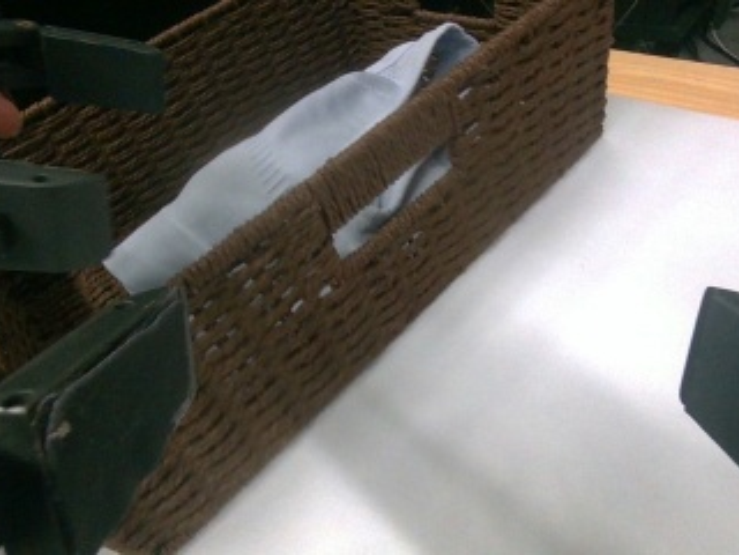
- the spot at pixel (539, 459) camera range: 221 millimetres
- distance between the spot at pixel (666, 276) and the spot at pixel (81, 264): 268 millimetres
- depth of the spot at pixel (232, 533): 238 millimetres
